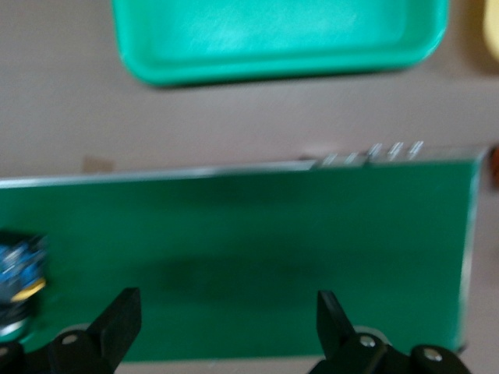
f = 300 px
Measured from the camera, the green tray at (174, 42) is 25.5 cm away.
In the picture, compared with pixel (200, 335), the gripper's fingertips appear higher.
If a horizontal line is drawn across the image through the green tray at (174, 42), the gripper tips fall below it.
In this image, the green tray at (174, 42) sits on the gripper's left.
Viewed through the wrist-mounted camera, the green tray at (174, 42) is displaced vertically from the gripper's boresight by 17.2 cm up.
